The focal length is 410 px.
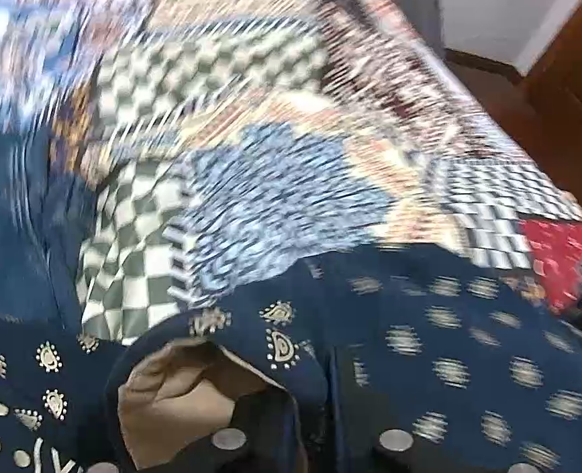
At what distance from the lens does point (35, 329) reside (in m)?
0.145

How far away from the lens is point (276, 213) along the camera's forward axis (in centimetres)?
22.5

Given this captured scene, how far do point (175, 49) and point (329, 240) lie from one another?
8.20 inches

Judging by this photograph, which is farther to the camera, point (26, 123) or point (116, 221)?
point (26, 123)

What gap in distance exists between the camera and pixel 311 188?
239 mm

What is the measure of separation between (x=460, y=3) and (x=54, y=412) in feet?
6.247

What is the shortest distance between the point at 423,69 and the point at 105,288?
1.548ft

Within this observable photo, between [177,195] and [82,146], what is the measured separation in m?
0.111

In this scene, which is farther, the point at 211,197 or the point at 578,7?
the point at 578,7

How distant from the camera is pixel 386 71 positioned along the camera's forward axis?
0.440 meters

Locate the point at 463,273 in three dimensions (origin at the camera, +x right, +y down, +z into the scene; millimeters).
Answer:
(80, 17, 178)

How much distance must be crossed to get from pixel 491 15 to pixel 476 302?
1.945m

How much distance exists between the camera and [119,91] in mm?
286

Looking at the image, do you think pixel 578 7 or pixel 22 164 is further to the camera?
pixel 578 7

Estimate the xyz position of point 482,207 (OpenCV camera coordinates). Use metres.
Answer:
(0.147, -0.024, 0.293)

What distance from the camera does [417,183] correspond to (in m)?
0.272

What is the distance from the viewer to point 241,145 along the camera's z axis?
0.246 meters

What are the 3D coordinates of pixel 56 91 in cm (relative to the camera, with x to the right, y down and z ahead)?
(-20.9, -13.0, 30.7)

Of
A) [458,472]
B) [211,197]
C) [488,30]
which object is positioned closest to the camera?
[458,472]

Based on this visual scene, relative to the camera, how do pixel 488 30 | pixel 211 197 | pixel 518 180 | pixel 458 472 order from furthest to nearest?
pixel 488 30 → pixel 518 180 → pixel 211 197 → pixel 458 472

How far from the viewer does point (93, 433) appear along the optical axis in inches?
5.29

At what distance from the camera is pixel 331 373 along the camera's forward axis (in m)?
0.101

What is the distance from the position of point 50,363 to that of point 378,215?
0.624ft
